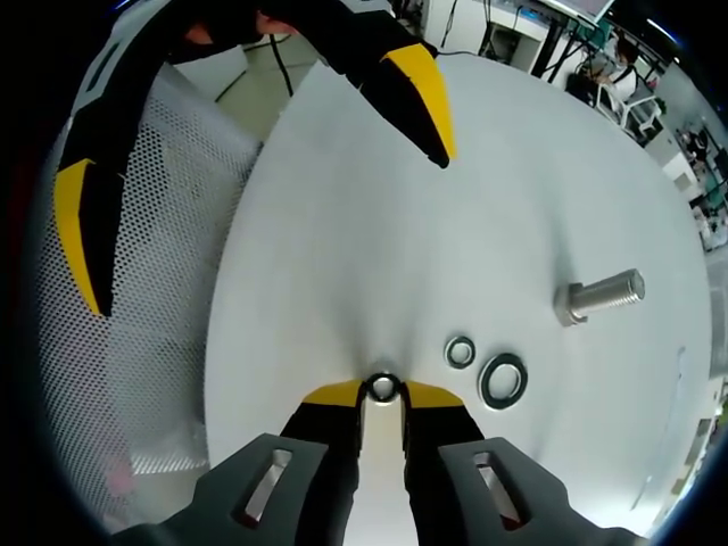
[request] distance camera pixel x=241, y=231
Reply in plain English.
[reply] That's 5.9 in.
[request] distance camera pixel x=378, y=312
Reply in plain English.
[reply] That's 5.3 in.
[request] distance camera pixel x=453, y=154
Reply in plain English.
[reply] That's 3.0 in.
